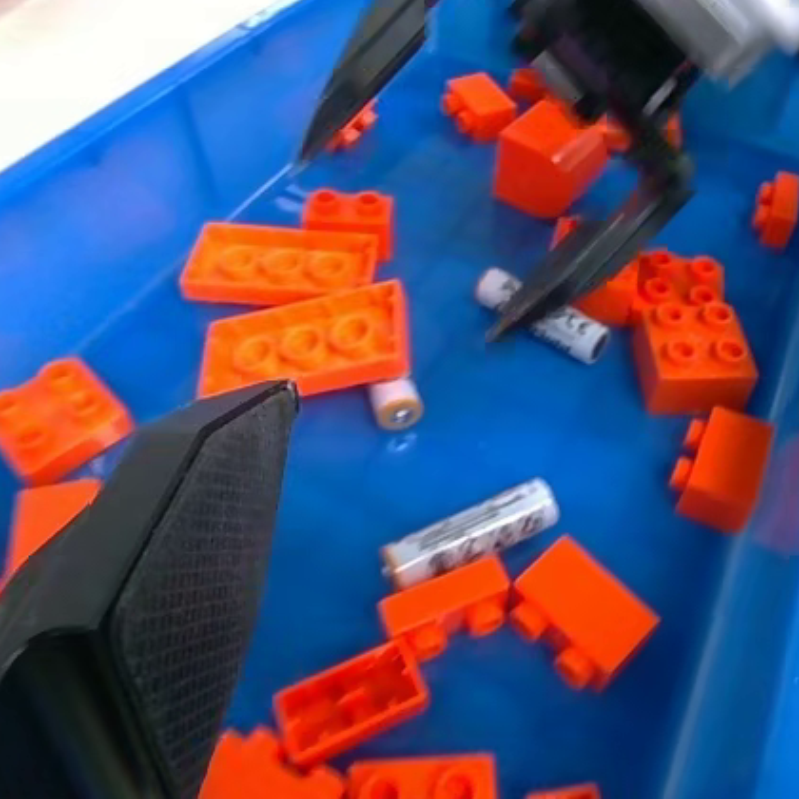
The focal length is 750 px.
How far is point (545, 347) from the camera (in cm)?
24.0
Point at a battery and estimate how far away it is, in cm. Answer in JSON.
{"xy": [470, 531], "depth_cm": 18.4}
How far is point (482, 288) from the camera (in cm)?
24.4
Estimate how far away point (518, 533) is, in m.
0.19
